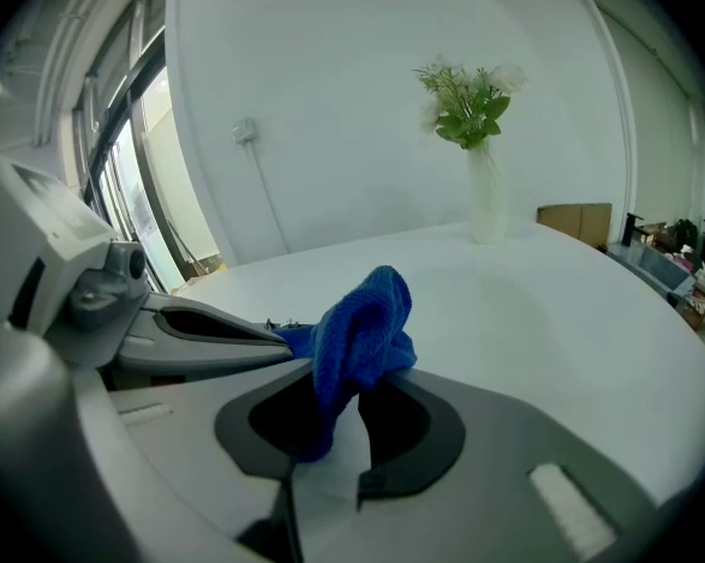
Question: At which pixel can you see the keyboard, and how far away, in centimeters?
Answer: No keyboard in view, so I can't say.

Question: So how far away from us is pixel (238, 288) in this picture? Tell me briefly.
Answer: Relative to the camera, pixel (238, 288) sits at a depth of 41.8 cm.

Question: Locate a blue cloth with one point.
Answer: (359, 321)

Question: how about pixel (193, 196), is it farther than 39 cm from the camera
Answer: Yes

